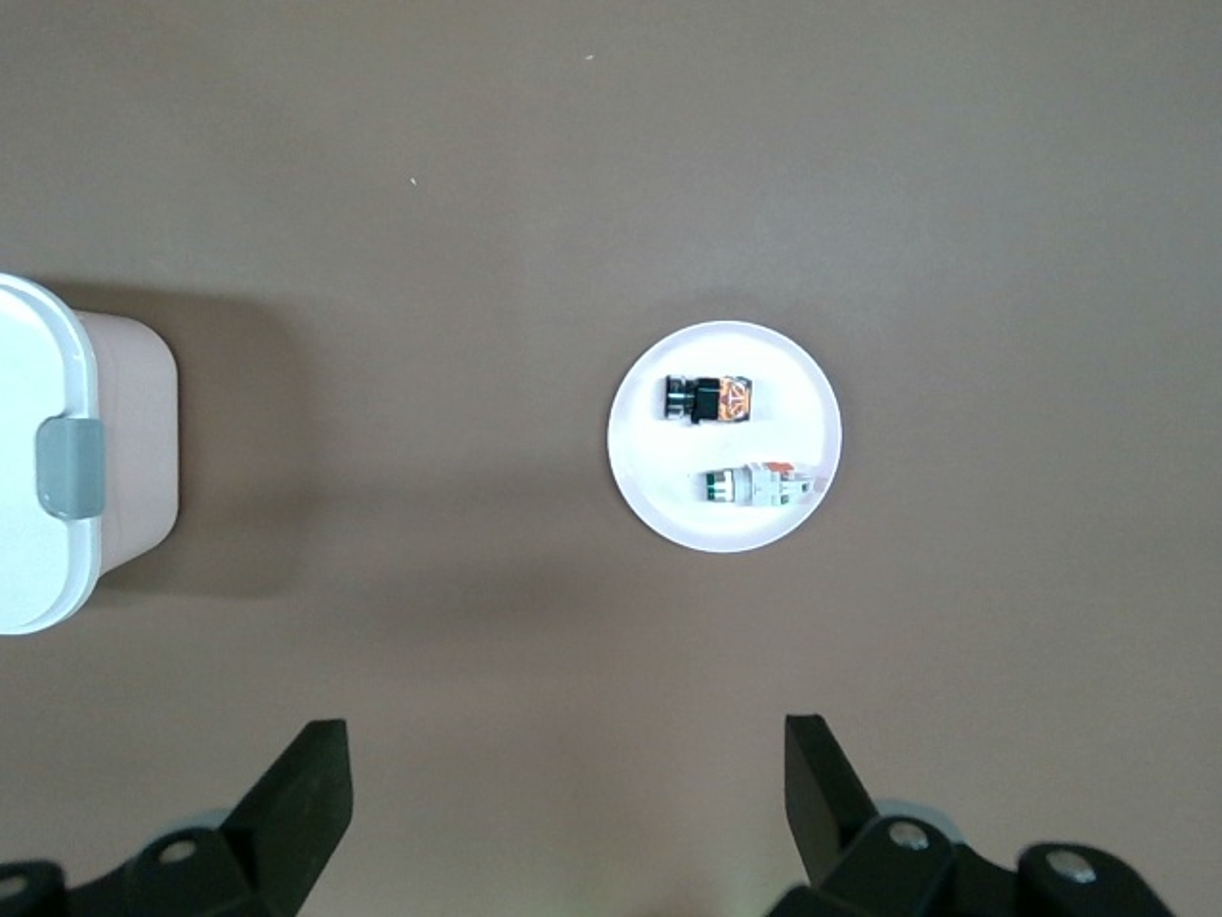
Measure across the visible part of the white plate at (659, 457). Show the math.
Real size ≈ 18.6 cm
Opposite edges: (608, 436), (841, 436)
Size in pixels = 841 - 608 = 233 px
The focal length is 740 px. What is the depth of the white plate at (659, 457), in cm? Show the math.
Depth = focal length * real size / size in pixels = 740 * 18.6 / 233 = 59.1 cm
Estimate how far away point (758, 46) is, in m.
0.560
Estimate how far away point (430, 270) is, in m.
0.595
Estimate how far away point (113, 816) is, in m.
0.676
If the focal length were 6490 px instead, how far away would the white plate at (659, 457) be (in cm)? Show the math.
Depth = focal length * real size / size in pixels = 6490 * 18.6 / 233 = 518.1 cm
